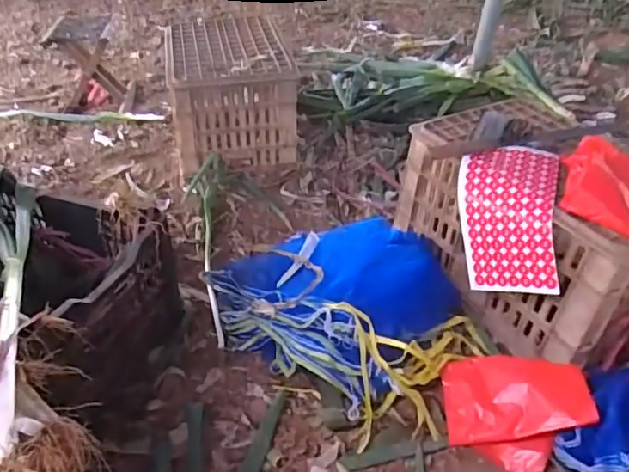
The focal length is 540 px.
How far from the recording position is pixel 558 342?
94.4cm

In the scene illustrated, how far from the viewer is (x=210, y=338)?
1.045 meters

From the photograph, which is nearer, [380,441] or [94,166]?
[380,441]

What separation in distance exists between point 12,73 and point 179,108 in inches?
45.40

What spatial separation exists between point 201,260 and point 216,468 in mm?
488

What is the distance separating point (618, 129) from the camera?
71.04 inches

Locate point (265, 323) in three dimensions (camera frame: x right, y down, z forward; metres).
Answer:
(-0.093, 0.166, 1.015)

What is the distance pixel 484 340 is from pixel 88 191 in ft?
3.481

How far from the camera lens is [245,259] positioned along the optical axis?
47.75 inches

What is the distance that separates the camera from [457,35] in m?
2.451

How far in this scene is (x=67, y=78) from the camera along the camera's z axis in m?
2.009

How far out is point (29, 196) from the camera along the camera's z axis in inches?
38.45

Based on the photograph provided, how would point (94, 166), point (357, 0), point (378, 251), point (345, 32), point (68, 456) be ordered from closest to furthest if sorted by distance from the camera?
point (68, 456), point (378, 251), point (94, 166), point (345, 32), point (357, 0)

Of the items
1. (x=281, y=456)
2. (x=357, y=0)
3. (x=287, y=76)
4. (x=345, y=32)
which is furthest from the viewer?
(x=357, y=0)

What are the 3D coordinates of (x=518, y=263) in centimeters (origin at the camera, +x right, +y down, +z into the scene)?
(34.3, 4.6, 93.7)

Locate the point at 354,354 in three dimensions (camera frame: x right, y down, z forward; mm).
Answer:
(67, 201, 920)

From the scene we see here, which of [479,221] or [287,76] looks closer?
[479,221]

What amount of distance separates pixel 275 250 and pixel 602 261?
636 mm

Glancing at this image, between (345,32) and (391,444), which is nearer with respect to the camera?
(391,444)

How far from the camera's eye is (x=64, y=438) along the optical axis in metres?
0.608

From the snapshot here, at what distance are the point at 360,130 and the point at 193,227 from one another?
2.136 ft

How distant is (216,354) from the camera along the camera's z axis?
102.0cm

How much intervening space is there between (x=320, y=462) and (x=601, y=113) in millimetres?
1571
